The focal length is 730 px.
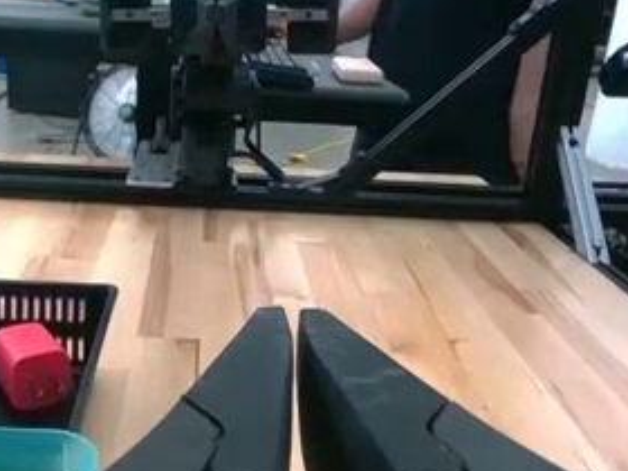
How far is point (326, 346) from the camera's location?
9.2 centimetres

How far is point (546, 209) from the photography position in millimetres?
817

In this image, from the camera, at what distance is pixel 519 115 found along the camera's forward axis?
33.33 inches

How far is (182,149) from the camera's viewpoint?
0.724 metres

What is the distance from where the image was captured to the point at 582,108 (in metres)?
0.770

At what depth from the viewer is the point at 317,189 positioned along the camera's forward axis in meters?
0.769
